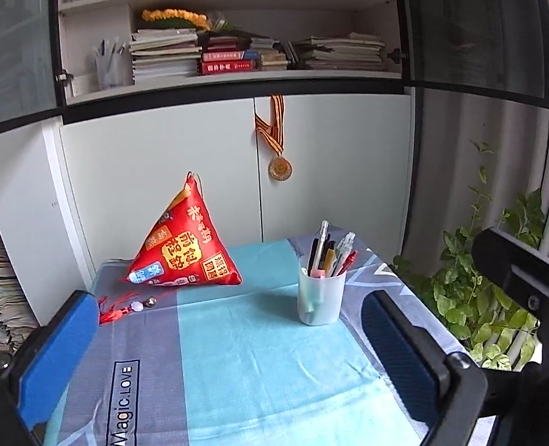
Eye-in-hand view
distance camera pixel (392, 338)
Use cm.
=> Estimated at 9.1 cm.
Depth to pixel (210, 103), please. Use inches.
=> Somewhere near 29.1 in.
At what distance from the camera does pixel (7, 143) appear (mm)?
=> Close to 556 mm.
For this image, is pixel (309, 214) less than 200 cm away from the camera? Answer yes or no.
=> Yes.
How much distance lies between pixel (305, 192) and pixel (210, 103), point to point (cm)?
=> Somewhere around 37.1 cm.
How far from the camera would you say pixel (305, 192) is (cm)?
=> Roughly 92.0 cm.
